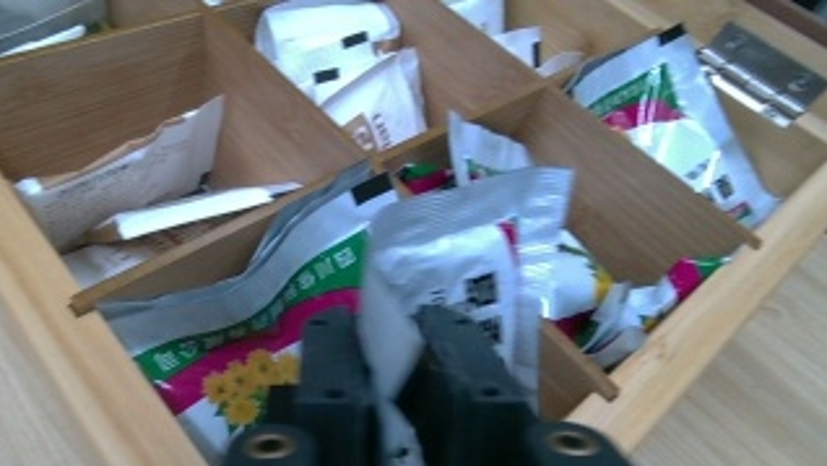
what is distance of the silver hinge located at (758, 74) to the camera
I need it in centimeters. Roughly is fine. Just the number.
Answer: 19
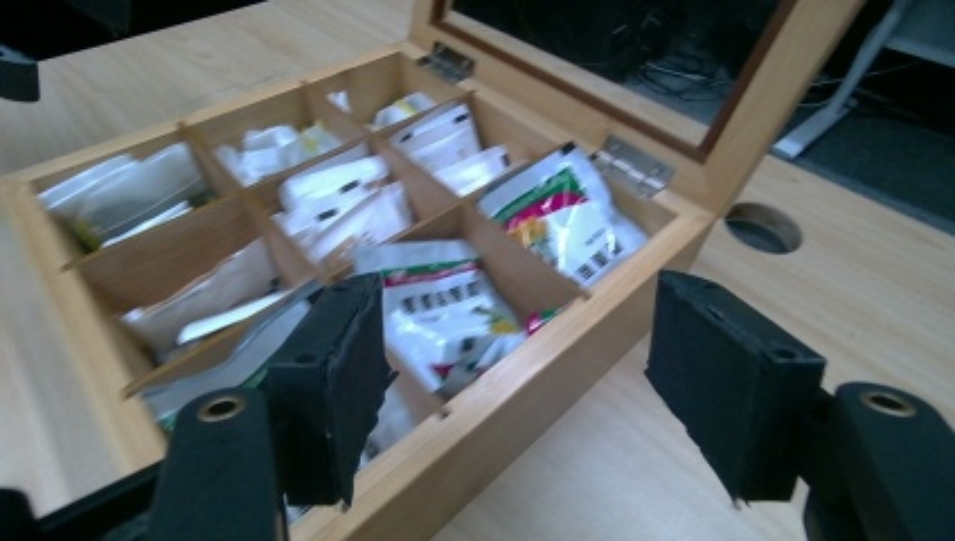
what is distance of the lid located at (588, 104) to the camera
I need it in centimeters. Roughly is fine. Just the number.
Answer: 25
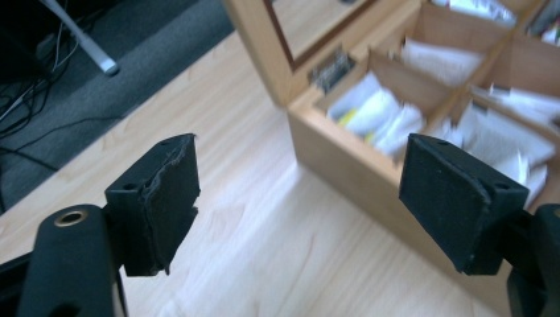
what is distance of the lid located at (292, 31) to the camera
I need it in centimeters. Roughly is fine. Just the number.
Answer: 35
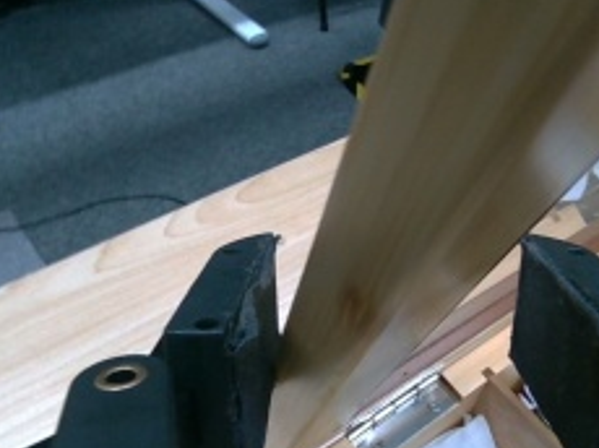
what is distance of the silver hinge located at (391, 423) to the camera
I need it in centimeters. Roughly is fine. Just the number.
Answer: 18
